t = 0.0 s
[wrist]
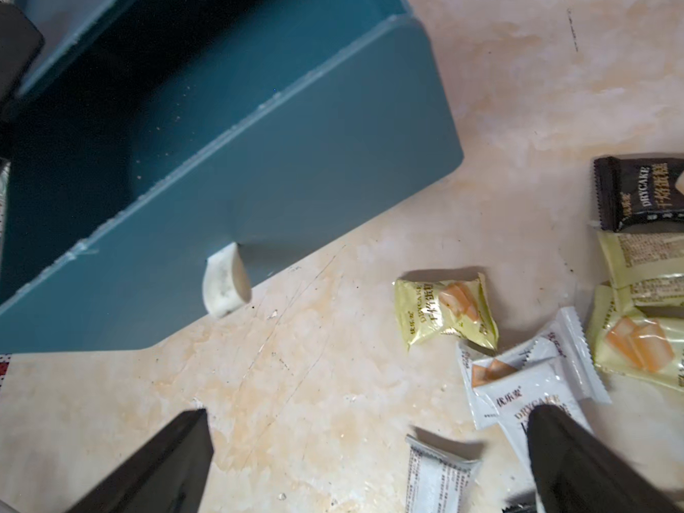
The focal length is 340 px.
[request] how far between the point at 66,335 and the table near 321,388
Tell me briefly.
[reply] They're about 19.5 cm apart.
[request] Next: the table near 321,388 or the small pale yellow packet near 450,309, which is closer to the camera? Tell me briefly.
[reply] The small pale yellow packet is the nearer one.
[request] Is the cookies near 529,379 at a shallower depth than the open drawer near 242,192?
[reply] No.
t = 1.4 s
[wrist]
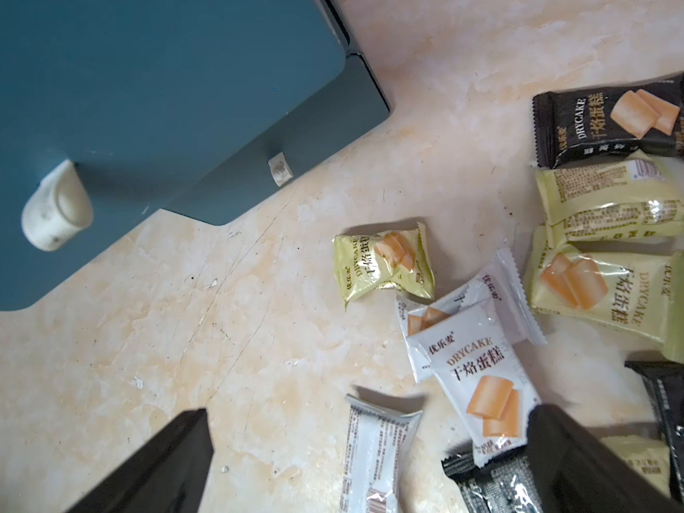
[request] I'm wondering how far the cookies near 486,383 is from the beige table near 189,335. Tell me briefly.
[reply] Straight line: 26.4 cm.
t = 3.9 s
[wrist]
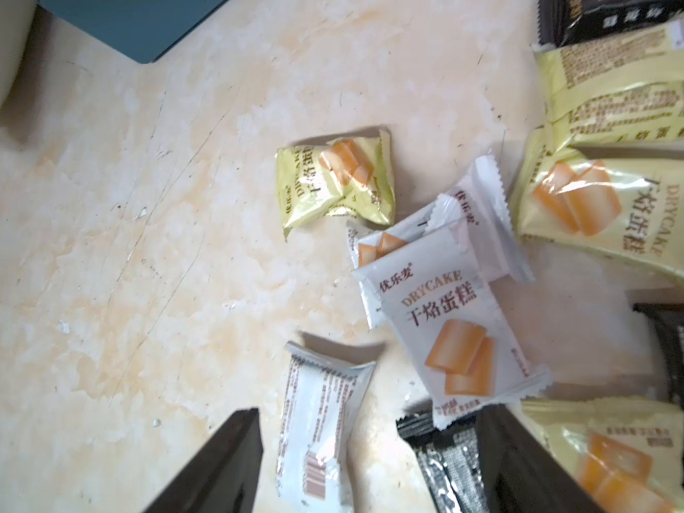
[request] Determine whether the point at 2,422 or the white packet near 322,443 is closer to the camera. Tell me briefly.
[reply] I'd say the white packet near 322,443.
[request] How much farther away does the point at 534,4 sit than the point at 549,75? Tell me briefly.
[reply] That's about 2.3 cm.
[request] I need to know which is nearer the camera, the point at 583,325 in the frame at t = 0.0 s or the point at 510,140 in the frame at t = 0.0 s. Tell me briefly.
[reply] The point at 583,325 in the frame at t = 0.0 s, by the look of it.
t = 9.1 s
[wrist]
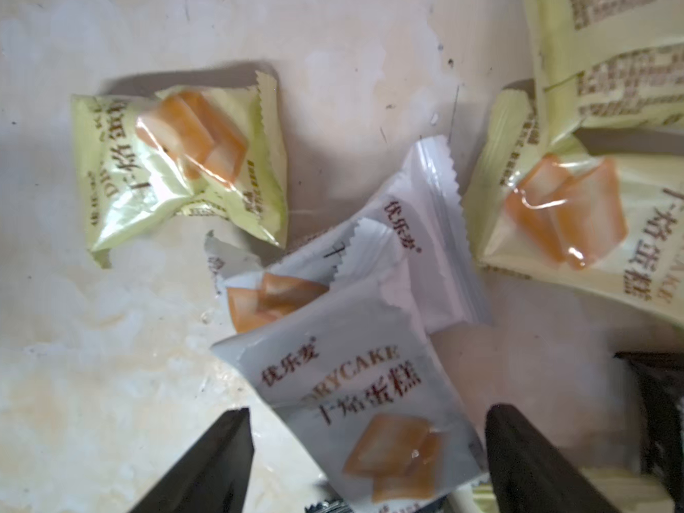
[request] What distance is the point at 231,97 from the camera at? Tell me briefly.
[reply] The point at 231,97 sits about 10.3 cm away.
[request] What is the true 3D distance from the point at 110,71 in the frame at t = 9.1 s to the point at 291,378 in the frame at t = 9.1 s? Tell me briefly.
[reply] It's about 12.8 cm.
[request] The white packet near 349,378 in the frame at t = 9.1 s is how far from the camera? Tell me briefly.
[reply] Looks like 9.2 cm.
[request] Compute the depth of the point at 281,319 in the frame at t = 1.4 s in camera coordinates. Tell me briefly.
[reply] Its depth is about 29.2 cm.
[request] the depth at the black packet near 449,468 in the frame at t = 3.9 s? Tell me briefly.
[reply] Roughly 15.5 cm.
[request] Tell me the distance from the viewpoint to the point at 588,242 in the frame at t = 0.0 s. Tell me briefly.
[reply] Estimated at 23.3 cm.
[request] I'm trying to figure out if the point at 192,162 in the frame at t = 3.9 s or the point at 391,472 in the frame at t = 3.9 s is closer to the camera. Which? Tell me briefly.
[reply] The point at 391,472 in the frame at t = 3.9 s sits closer.
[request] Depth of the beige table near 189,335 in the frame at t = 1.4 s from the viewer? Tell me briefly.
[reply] 33.3 cm from the camera.
